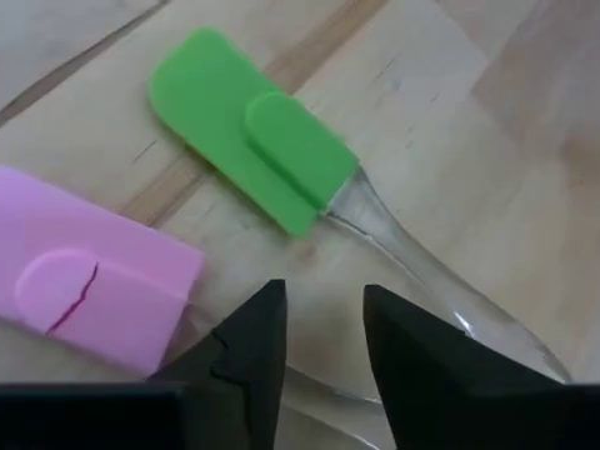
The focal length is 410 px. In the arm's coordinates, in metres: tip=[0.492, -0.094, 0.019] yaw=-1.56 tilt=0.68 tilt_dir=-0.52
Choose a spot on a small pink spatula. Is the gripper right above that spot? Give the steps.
Small pink spatula: at (48, 269)
Going straight down, the gripper lands at: (325, 299)
Gap right in the image ≈ -0.066 m
Gap up in the image ≈ 0.005 m
Image right, in the arm's axes = (cos(yaw), sin(yaw)) = (cos(-1.56), sin(-1.56)) = (0.011, -1.000)
Image up, in the arm's axes = (-sin(yaw), cos(yaw)) = (1.000, 0.011)
Move = gap right × image right + gap up × image up = -0.066 × (0.011, -1.000) + 0.005 × (1.000, 0.011) = (0.004, 0.066) m
Goal = tip + move = (0.492, -0.094) + (0.004, 0.066) = (0.496, -0.028) m
Distance to move = √(0.004² + 0.066²) = 0.066 m
Lined up (within 0.02 m)? 0.066 ≥ 0.02, so no
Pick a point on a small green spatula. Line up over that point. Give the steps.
Small green spatula: at (248, 131)
Going straight down, the gripper lands at: (325, 299)
Gap right in the image ≈ -0.026 m
Gap up in the image ≈ 0.040 m
Image right, in the arm's axes = (cos(yaw), sin(yaw)) = (cos(-1.56), sin(-1.56)) = (0.011, -1.000)
Image up, in the arm's axes = (-sin(yaw), cos(yaw)) = (1.000, 0.011)
Move = gap right × image right + gap up × image up = -0.026 × (0.011, -1.000) + 0.040 × (1.000, 0.011) = (0.040, 0.026) m
Goal = tip + move = (0.492, -0.094) + (0.040, 0.026) = (0.532, -0.068) m
Distance to move = √(0.040² + 0.026²) = 0.048 m
Lined up before moving (within 0.02 m)? 0.048 ≥ 0.02, so no
